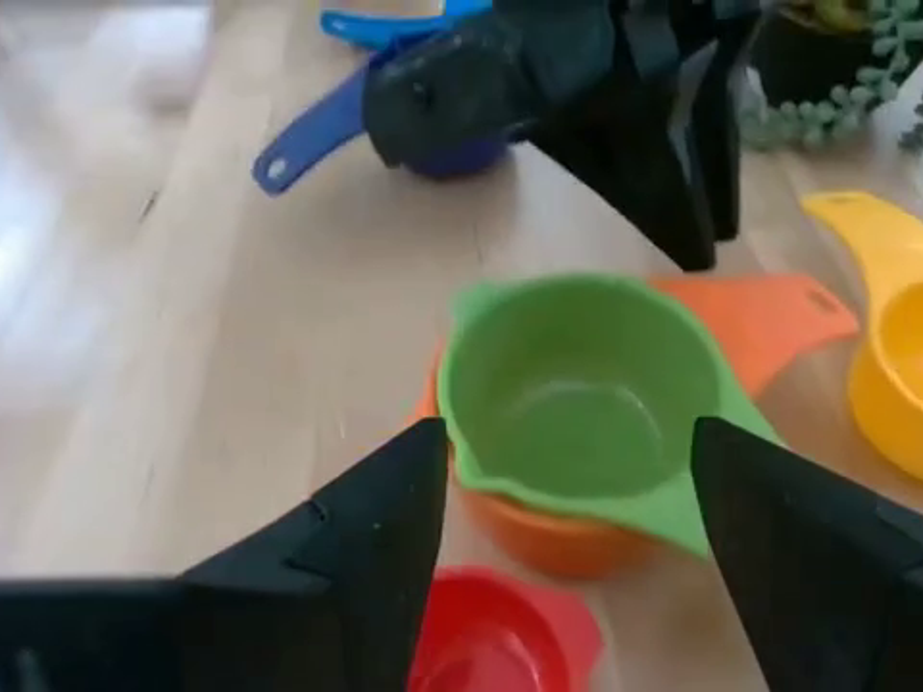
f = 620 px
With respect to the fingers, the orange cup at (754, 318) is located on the right.
